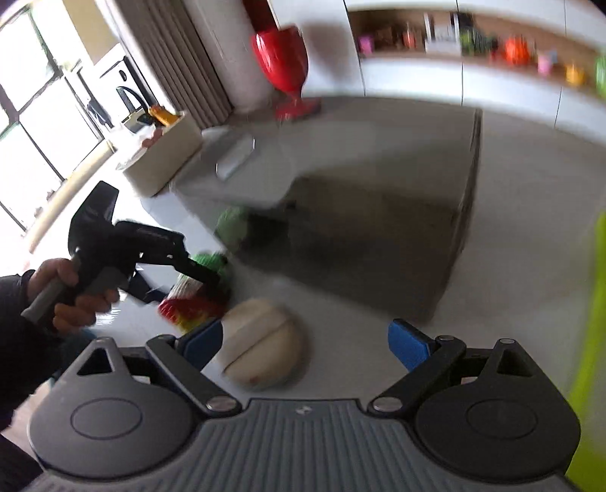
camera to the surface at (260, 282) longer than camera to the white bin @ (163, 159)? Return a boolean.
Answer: false
